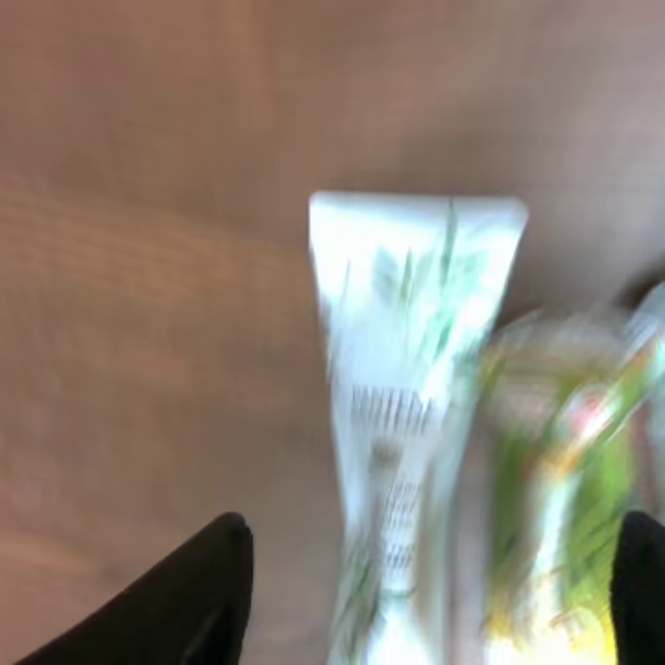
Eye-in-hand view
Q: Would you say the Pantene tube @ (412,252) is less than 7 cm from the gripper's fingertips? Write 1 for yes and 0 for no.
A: 0
